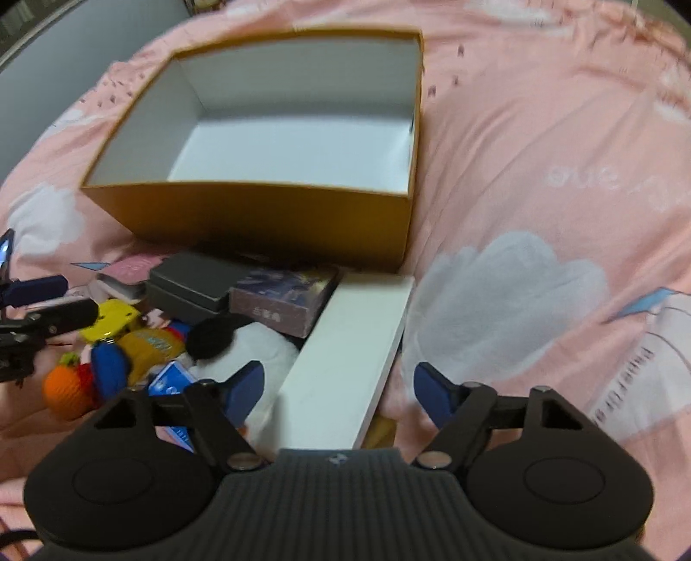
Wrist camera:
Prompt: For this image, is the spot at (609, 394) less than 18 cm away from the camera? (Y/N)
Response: Y

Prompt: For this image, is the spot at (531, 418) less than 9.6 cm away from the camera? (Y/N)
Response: Y

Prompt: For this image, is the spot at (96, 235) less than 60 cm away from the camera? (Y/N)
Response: Y

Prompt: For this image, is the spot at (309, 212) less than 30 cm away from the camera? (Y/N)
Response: Y

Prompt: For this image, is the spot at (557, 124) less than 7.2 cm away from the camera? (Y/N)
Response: N

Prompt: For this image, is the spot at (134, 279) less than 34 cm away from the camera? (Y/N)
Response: Y

